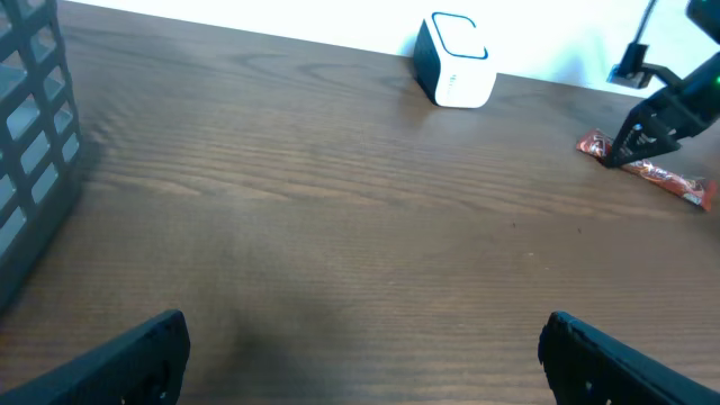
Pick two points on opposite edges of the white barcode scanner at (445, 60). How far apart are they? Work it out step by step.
True size ≈ 11.1 cm
Edge pixels: (414, 60), (492, 60)
Size in the image = 492 - 414 = 78 px
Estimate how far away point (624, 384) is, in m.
0.063
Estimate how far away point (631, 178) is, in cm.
48.2
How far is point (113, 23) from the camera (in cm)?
47.5
